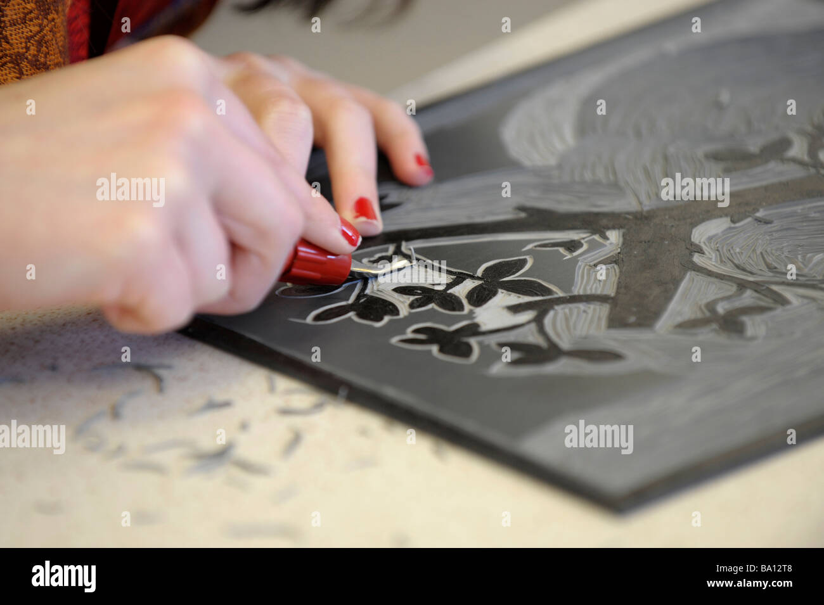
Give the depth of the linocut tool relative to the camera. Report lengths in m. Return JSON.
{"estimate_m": 0.498}
